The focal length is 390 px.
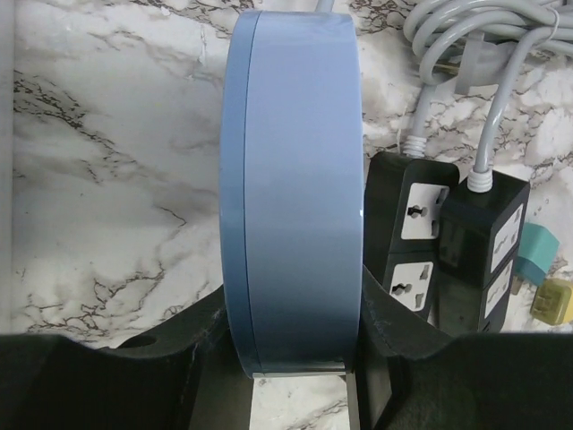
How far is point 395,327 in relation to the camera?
0.264ft

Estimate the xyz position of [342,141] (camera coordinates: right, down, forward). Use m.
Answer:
(0.011, -0.014, 0.074)

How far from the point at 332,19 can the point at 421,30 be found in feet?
0.45

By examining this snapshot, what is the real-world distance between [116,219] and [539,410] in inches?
7.16

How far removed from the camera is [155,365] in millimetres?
49

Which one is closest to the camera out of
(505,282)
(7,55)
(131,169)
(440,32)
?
(7,55)

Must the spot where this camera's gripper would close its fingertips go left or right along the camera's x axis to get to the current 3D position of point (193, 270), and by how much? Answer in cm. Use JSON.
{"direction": "left", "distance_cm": 5.4}

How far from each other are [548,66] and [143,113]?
1.009 ft

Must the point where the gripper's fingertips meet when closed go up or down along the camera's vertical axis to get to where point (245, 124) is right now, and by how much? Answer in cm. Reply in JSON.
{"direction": "up", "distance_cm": 3.8}

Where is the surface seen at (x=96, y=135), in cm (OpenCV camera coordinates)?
(-7.9, -3.3, 17.0)

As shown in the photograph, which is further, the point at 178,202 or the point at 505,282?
the point at 505,282

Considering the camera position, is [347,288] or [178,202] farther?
[178,202]

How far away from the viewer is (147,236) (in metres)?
0.19

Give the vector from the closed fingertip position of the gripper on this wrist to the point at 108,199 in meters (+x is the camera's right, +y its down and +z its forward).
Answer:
(-0.085, -0.027, 0.030)

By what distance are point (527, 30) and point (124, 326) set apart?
0.907 feet

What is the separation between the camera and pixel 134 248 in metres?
0.19

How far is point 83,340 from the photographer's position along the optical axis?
0.19 meters

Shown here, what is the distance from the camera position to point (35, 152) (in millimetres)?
163

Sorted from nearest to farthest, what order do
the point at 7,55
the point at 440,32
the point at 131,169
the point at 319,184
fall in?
the point at 319,184, the point at 7,55, the point at 131,169, the point at 440,32

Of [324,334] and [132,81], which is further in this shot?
[132,81]

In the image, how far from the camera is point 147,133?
17.9cm

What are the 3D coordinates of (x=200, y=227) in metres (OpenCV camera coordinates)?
(-0.043, 0.006, 0.200)

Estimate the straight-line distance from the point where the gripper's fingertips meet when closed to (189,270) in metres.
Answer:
0.08

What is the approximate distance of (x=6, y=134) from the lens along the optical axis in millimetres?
157

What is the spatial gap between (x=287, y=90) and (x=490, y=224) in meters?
0.17

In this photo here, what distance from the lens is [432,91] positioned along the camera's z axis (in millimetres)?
237
